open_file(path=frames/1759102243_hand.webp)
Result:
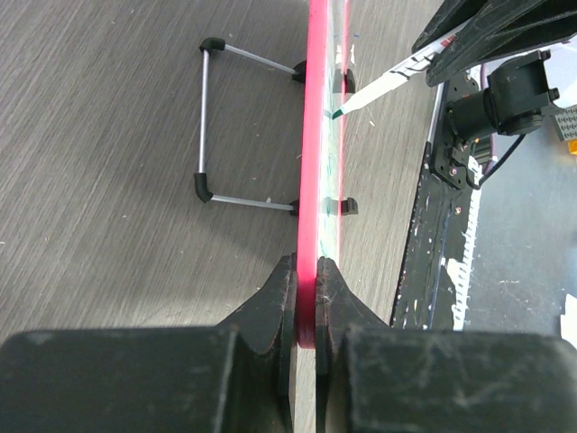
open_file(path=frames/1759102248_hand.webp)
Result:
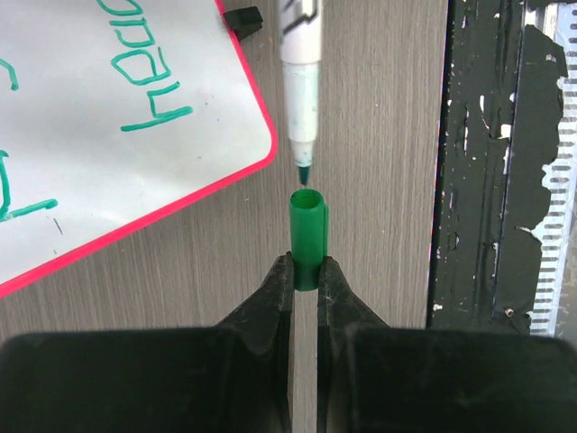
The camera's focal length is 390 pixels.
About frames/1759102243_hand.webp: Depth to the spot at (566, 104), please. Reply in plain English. Its depth is about 16.7 inches.
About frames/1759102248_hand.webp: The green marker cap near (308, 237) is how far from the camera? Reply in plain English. Its depth is about 4.9 inches.
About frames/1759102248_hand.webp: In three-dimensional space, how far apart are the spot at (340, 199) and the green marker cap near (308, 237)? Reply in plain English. ~9.4 inches
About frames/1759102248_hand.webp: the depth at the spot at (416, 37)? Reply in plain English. It's 12.9 inches away.
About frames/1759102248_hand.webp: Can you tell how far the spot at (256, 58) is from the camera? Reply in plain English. Estimated at 13.2 inches.
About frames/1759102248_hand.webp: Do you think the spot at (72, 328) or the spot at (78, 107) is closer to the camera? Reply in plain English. It's the spot at (78, 107).
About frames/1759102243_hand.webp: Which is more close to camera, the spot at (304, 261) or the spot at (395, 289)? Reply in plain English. It looks like the spot at (304, 261) is nearer.
